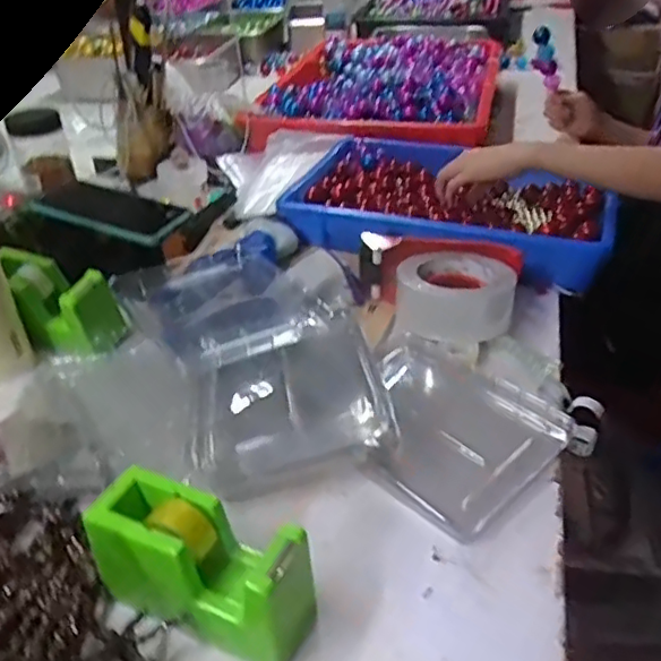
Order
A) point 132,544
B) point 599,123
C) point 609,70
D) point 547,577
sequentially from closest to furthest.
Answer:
point 132,544, point 547,577, point 599,123, point 609,70

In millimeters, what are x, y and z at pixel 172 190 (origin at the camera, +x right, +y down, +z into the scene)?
(-208, -184, 883)

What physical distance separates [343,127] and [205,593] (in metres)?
0.71

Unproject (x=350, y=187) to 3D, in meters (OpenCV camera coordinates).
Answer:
(0.025, -0.183, 0.854)

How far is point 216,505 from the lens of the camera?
399mm

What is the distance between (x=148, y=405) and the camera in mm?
550

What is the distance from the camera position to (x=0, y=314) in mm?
590

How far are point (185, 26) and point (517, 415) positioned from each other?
143.5 centimetres

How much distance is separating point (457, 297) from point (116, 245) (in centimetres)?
35.6

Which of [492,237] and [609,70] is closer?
[492,237]

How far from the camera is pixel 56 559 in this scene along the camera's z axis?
1.451 ft

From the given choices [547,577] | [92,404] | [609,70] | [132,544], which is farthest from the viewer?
[609,70]

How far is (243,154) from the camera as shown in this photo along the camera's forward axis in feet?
3.15

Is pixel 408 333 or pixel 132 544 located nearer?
pixel 132 544

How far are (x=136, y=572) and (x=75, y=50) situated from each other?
46.07 inches

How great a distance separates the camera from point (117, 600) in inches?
16.98

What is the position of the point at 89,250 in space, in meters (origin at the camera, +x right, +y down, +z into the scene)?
(-0.261, -0.086, 0.724)

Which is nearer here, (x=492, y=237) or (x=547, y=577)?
(x=547, y=577)

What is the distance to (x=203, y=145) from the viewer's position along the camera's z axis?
982mm

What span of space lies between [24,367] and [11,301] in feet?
0.20

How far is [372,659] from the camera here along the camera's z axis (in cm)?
39.5

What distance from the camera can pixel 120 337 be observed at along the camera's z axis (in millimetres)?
652

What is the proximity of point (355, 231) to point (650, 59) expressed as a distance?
1.68 m
